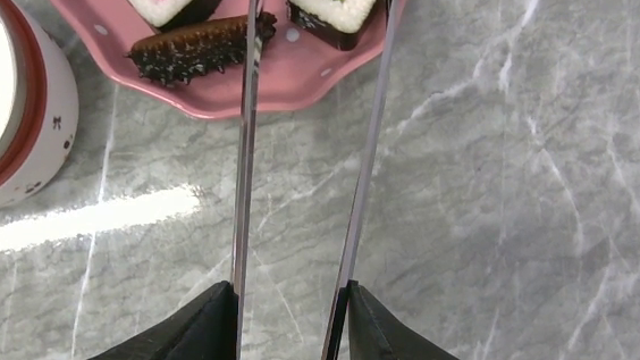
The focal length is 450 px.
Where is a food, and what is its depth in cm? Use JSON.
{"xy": [331, 3], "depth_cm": 21.8}
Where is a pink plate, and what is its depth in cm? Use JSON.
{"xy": [301, 68], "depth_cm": 24.1}
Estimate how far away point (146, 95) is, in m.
0.249
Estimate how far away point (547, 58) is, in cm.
25.2
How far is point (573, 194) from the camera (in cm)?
25.5
